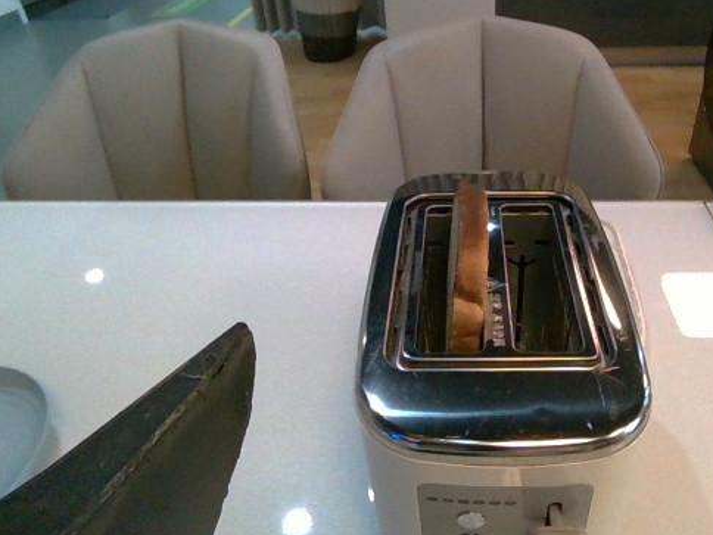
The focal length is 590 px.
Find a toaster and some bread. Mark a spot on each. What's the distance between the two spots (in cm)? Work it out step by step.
Toaster: at (497, 444), depth ≈ 26.0 cm
Bread: at (467, 283), depth ≈ 32.5 cm
Gap in the image plane ≈ 6.5 cm
Depth gap = 32.5 − 26.0 = 6.5 cm
Straight-line distance = √(gap in the image plane² + depth gap²) = √(6.5² + 6.5²) = 9.2 cm
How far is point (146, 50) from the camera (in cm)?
94.2
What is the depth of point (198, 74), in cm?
94.9
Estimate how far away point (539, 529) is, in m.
0.281
